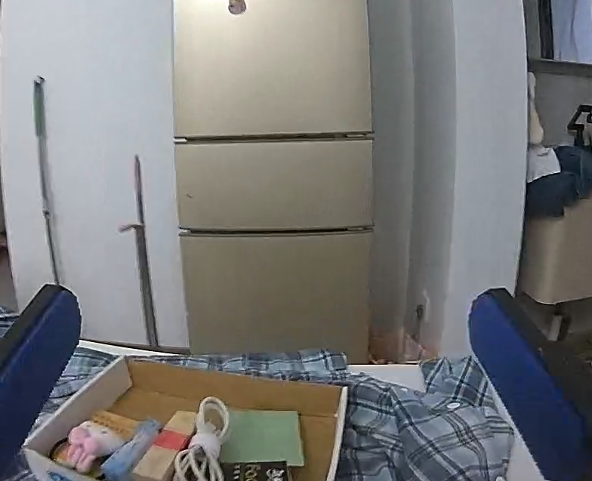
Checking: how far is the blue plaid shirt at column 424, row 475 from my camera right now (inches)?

12.6

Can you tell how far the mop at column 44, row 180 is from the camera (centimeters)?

170.9

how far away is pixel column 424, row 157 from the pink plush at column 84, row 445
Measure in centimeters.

147.8

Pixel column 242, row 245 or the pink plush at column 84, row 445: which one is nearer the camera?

pink plush at column 84, row 445

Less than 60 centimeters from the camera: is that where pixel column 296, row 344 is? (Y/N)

N

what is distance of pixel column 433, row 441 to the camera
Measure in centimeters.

35.1

